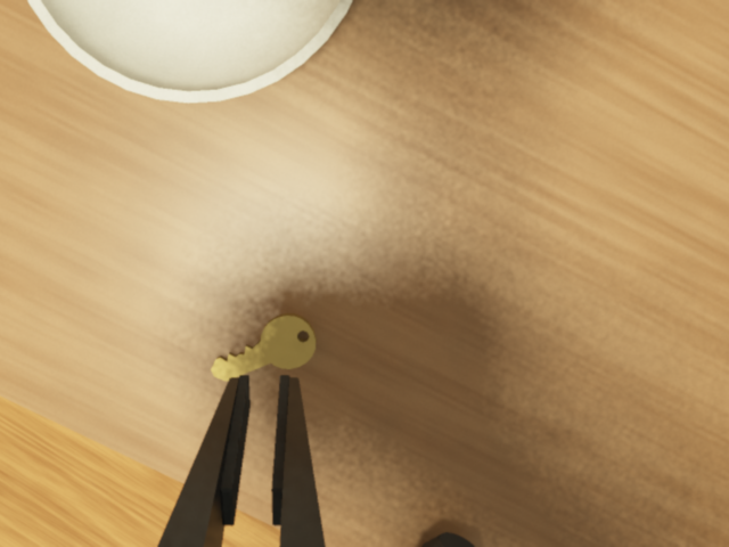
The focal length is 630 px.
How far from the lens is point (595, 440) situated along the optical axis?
0.735 feet

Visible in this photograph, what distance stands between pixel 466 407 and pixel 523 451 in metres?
0.026

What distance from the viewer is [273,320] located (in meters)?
0.208

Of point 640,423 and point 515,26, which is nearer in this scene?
point 515,26

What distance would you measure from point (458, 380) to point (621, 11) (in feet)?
0.415

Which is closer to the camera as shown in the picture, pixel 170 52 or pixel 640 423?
pixel 170 52

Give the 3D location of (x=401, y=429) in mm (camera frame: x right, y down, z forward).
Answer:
(13, 54, 220)

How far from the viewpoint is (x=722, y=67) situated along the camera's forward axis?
7.99 inches

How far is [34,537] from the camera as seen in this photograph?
22.3cm

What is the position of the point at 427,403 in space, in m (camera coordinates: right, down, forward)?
(0.022, 0.045, 0.219)

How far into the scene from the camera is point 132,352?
211 mm

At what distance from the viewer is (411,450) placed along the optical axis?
0.222m

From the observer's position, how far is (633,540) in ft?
0.760

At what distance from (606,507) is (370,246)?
12.5 centimetres

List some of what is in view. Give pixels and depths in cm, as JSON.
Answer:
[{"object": "key", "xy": [271, 349], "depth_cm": 20.9}]

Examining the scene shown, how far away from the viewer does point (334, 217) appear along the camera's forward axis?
0.676ft

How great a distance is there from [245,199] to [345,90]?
4.7 cm
